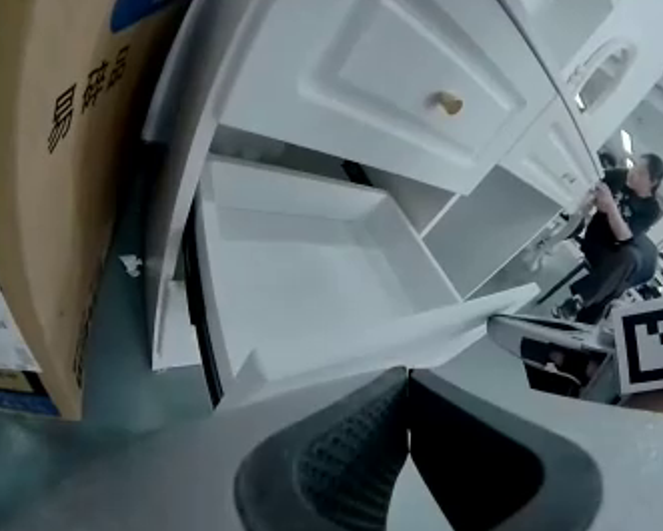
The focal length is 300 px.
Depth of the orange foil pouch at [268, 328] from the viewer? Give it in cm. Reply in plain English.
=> No orange foil pouch in view, so I can't say.
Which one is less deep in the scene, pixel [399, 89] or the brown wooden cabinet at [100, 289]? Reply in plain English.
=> The camera can't see the brown wooden cabinet from here.
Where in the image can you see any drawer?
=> [299, 287]
